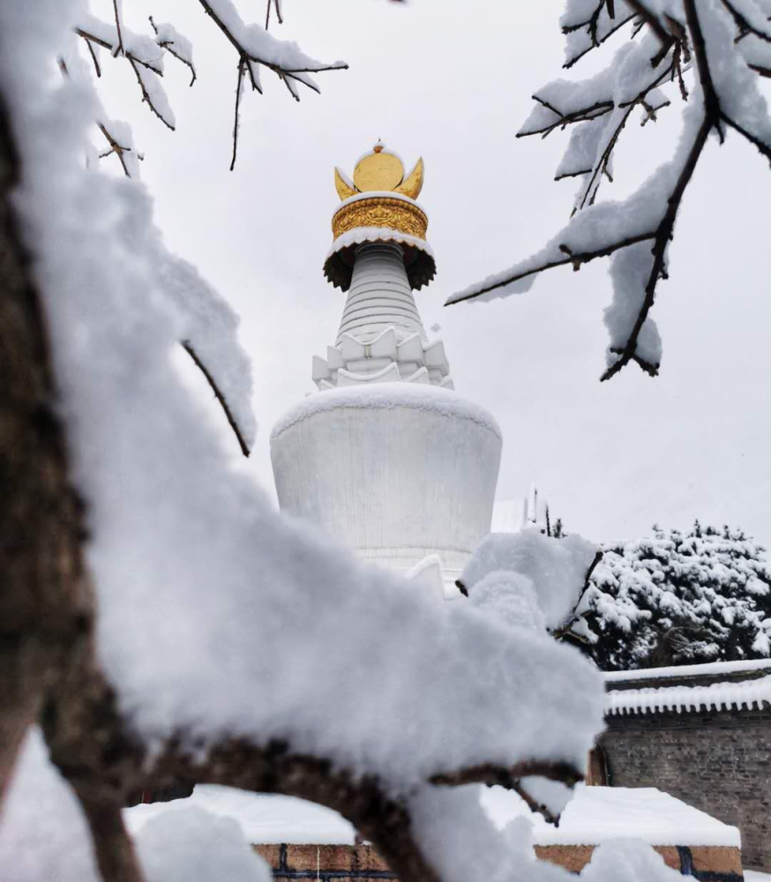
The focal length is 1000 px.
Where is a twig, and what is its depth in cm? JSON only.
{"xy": [661, 257], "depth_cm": 103.1}
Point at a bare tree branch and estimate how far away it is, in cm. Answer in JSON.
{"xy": [558, 263], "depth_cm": 104.2}
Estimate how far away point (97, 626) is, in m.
0.784
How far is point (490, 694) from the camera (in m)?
0.847
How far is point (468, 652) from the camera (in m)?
0.846
